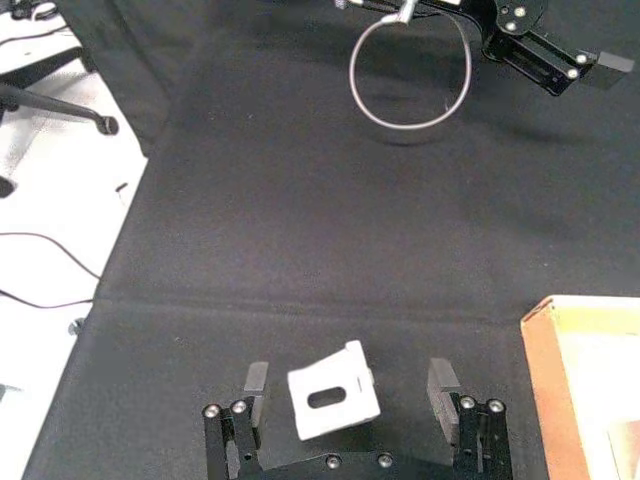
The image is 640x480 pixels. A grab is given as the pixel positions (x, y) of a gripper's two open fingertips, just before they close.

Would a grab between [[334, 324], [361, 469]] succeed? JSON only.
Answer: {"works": true}

